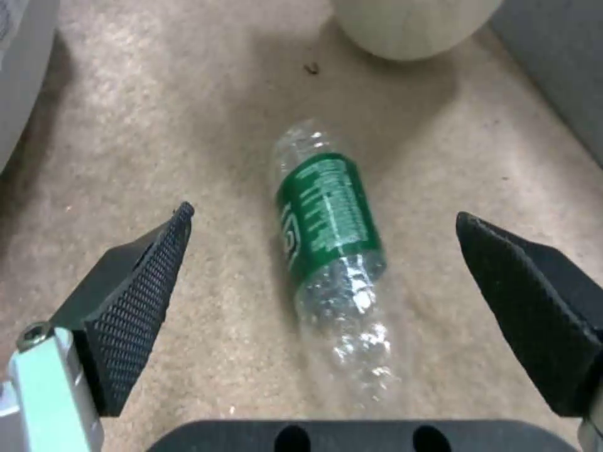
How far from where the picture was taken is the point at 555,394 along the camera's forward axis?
77 millimetres

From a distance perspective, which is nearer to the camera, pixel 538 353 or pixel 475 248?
pixel 538 353

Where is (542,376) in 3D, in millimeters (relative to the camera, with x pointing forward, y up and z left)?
(81, -30, -65)

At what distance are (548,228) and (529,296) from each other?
297mm

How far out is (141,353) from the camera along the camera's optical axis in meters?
0.089

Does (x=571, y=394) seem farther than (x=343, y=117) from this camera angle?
No

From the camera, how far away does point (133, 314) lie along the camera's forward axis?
8.5cm

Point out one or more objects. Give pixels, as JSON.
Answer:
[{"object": "green label", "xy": [329, 232]}]

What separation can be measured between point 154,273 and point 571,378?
4.49 inches

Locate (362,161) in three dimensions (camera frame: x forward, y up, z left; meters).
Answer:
(0.312, 0.049, -0.061)

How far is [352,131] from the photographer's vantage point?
32.6 centimetres

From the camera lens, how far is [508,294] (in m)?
0.093

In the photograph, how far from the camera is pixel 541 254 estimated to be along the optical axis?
0.088m

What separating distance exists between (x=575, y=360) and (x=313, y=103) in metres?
0.294

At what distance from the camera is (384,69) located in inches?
14.71

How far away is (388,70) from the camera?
1.229 ft

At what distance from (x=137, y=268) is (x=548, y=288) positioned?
11.1 cm
